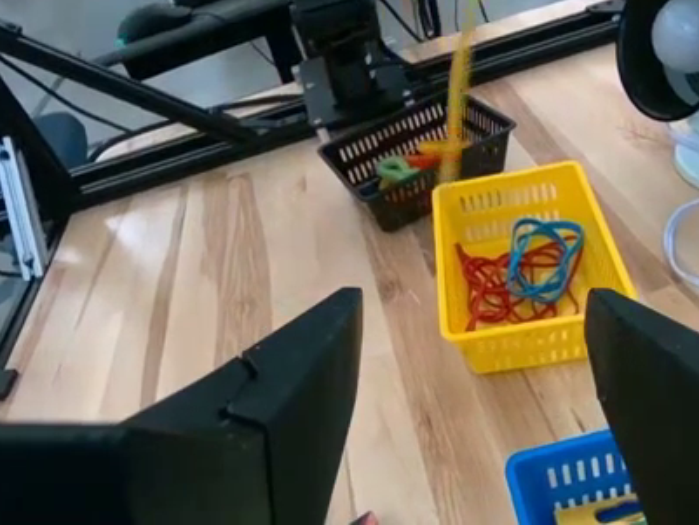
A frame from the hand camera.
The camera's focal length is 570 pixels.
the blue basket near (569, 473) relative to the jaws, all three axes please
Answer:
right: 61 mm / down: 156 mm / forward: 113 mm
To get my fingers lined up with the yellow tray near (546, 192), which way and how far do I move sideways?
Answer:
right: 88 mm
Give the depth of the yellow tray near (546, 192) relative to the camera.
Answer:
about 444 mm
